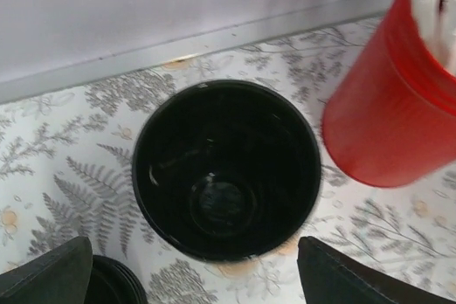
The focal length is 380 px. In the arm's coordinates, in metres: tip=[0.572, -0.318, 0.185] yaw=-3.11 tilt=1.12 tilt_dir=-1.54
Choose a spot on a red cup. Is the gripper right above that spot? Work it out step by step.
Red cup: at (407, 119)
Going straight down, the gripper lands at: (196, 244)
Gap right in the image: about 0.121 m
Gap up in the image: about 0.076 m
Image right, in the arm's axes = (cos(yaw), sin(yaw)) = (cos(-3.11), sin(-3.11)) = (-1.000, -0.032)
Image up, in the arm's axes = (-sin(yaw), cos(yaw)) = (0.032, -1.000)
Move = gap right * image right + gap up * image up = 0.121 * (-1.000, -0.032) + 0.076 * (0.032, -1.000) = (-0.119, -0.080) m
Goal = tip + move = (0.572, -0.318) + (-0.119, -0.080) = (0.453, -0.398) m
Distance to move = sqrt((-0.119)^2 + (-0.080)^2) = 0.143 m
Lined up (within 0.02 m)? 0.143 >= 0.02, so no
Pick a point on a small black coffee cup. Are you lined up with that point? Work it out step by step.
Small black coffee cup: at (219, 195)
Going straight down, the gripper lands at: (196, 244)
Gap right in the image: about 0.018 m
Gap up in the image: about 0.056 m
Image right, in the arm's axes = (cos(yaw), sin(yaw)) = (cos(-3.11), sin(-3.11)) = (-1.000, -0.032)
Image up, in the arm's axes = (-sin(yaw), cos(yaw)) = (0.032, -1.000)
Move = gap right * image right + gap up * image up = 0.018 * (-1.000, -0.032) + 0.056 * (0.032, -1.000) = (-0.016, -0.057) m
Goal = tip + move = (0.572, -0.318) + (-0.016, -0.057) = (0.556, -0.375) m
Distance to move = sqrt((-0.016)^2 + (-0.057)^2) = 0.059 m
Lined up (within 0.02 m)? 0.059 >= 0.02, so no
